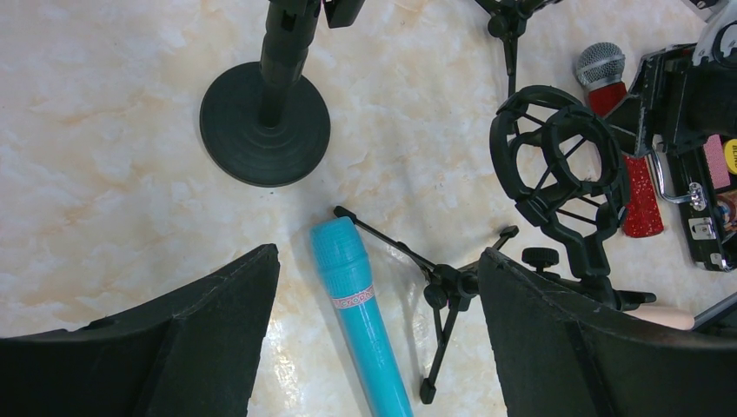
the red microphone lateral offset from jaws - right 268 mm
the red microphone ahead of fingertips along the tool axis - 335 mm
